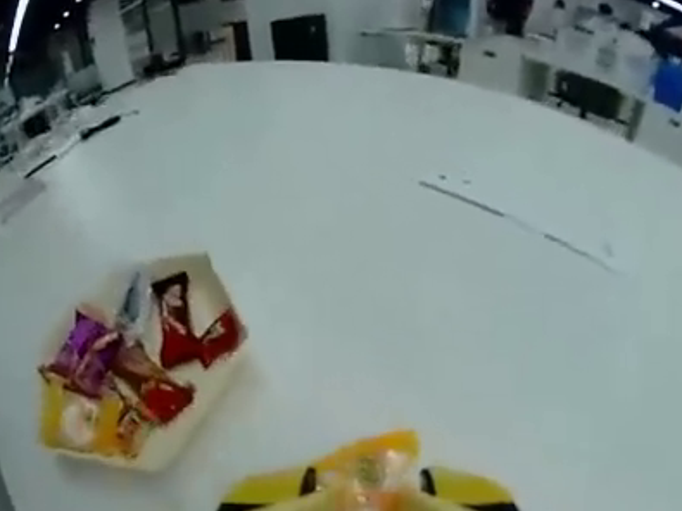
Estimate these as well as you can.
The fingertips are 0.099 metres off the table.
